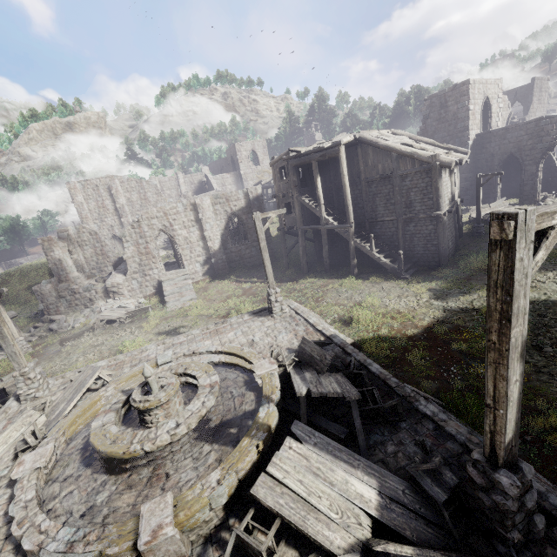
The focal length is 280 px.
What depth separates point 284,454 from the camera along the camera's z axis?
5.11m

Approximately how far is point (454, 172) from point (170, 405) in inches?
881

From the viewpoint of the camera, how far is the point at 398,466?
545cm

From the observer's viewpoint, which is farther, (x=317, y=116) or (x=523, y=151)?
(x=317, y=116)

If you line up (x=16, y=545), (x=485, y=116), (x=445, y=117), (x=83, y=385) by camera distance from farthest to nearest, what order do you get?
(x=485, y=116) → (x=445, y=117) → (x=83, y=385) → (x=16, y=545)

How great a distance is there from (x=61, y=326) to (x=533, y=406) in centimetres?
2832

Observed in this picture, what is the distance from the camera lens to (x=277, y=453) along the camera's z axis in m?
5.11

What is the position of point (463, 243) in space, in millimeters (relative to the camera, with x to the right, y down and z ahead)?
(13468, -2567, 20281)

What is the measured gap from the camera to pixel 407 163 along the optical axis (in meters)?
17.9

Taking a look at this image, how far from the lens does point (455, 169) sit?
19516 millimetres

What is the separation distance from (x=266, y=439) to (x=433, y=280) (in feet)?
49.7

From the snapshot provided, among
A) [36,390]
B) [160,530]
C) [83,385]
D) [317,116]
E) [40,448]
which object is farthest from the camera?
[317,116]

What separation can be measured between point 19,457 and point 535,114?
167 ft

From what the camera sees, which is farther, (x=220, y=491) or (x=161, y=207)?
(x=161, y=207)

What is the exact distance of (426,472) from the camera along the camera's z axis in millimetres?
4738

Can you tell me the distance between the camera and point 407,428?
20.3 feet

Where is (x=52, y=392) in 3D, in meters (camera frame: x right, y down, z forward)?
(-8.59, 4.35, 10.59)

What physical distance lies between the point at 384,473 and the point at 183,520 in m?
3.50

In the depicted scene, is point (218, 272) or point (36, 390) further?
point (218, 272)

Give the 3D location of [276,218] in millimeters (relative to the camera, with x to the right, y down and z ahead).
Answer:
(-316, -8783, 40438)

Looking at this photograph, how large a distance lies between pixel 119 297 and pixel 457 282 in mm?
25676

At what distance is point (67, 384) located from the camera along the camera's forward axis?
10992mm

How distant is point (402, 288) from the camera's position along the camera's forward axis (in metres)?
16.9
